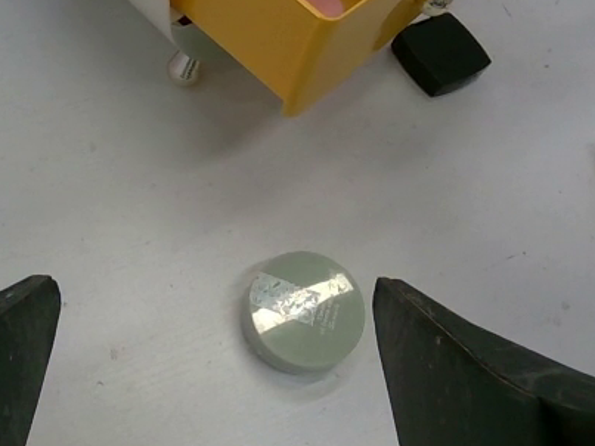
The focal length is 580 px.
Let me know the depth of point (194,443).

about 0.343 m

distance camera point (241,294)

about 0.390 m

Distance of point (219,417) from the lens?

about 0.353 m

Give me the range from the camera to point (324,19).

about 0.278 m

